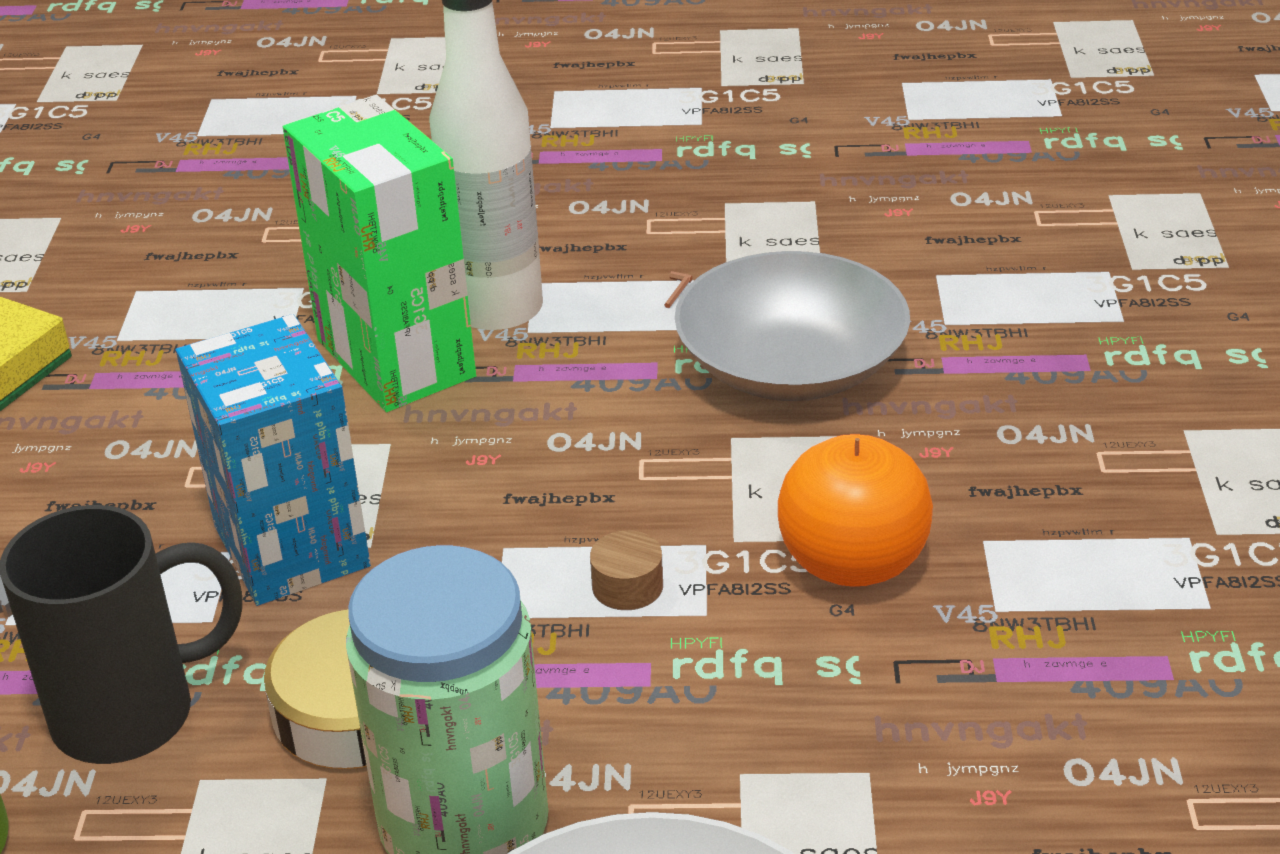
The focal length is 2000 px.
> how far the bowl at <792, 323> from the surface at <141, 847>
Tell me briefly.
Estimated: 20.8 inches.
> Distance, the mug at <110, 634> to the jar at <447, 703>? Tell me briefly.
Straight line: 7.7 inches.
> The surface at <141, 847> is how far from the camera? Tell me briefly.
The surface at <141, 847> sits about 37.2 inches away.
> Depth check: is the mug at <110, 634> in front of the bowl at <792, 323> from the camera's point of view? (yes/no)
yes
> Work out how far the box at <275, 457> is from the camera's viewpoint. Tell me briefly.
I'd say 40.4 inches.
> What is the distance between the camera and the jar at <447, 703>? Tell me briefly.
It's about 33.2 inches away.
